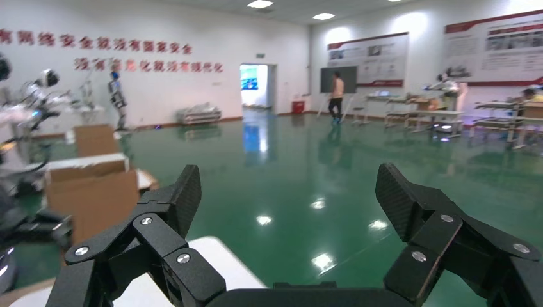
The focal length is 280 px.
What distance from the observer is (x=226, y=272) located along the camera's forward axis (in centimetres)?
83.6
